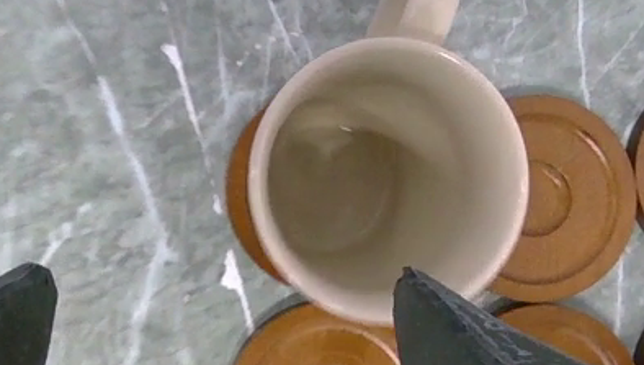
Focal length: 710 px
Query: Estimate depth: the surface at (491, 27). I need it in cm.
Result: 39.5 cm
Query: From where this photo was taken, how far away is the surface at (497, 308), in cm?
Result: 39.2 cm
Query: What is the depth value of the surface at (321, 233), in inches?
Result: 14.5 in
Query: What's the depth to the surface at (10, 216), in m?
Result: 0.351 m
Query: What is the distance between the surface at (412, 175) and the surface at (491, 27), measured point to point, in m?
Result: 0.102 m
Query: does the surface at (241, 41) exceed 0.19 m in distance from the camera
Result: yes
